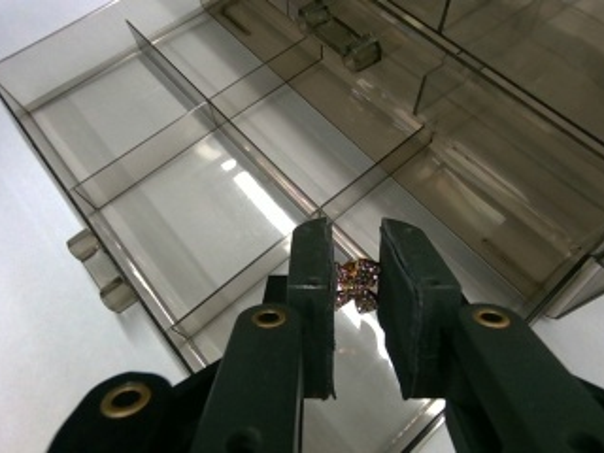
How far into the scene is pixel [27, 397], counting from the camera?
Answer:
approx. 143 millimeters
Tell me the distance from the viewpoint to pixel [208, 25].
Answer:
approx. 227 millimeters
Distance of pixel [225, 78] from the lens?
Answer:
approx. 208 millimeters
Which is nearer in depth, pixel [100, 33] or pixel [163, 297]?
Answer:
pixel [163, 297]
